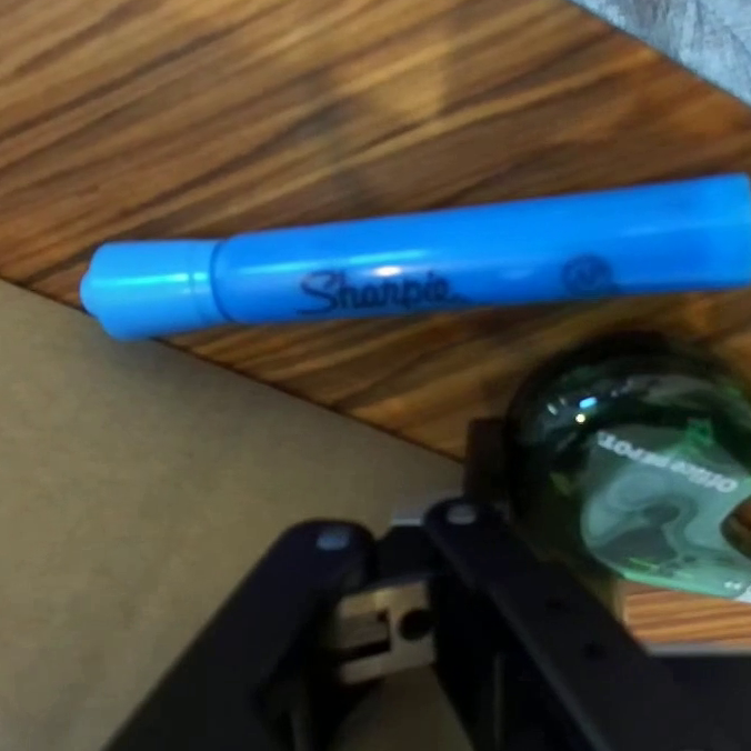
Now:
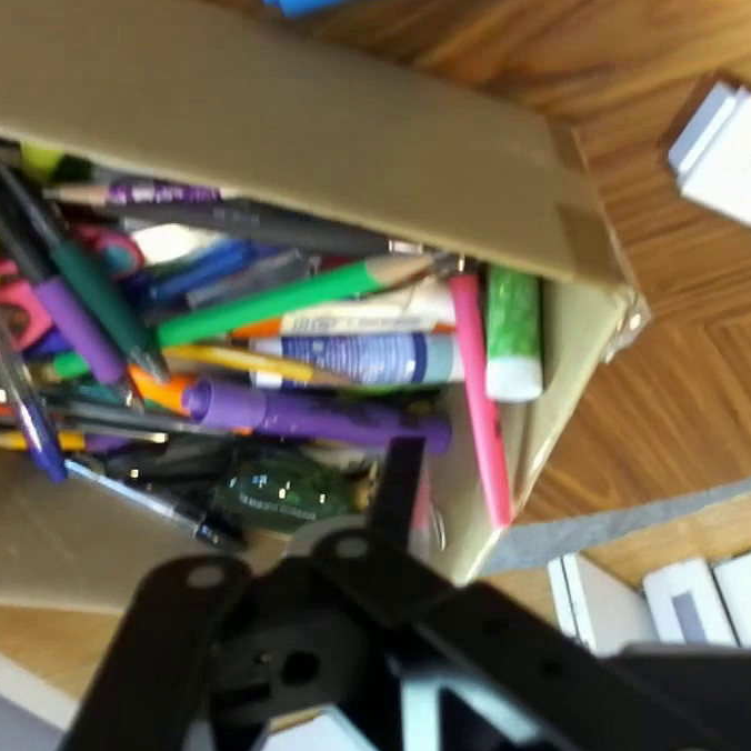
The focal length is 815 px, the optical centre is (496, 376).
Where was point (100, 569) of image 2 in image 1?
out of view
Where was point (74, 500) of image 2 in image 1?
out of view
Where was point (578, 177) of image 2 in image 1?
hidden
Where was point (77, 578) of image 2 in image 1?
out of view
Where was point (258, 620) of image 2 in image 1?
on the gripper
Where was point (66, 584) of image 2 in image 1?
out of view
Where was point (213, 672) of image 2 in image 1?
on the gripper
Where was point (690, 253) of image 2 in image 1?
out of view
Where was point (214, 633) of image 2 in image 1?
on the gripper
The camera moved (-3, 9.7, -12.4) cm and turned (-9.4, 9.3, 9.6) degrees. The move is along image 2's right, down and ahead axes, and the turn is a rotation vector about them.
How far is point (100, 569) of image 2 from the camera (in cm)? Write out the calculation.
Match in image 1: out of view, so can't triangulate
Depth: about 32.0 cm
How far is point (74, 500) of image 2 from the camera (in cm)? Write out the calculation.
Match in image 1: out of view, so can't triangulate
Depth: about 33.4 cm
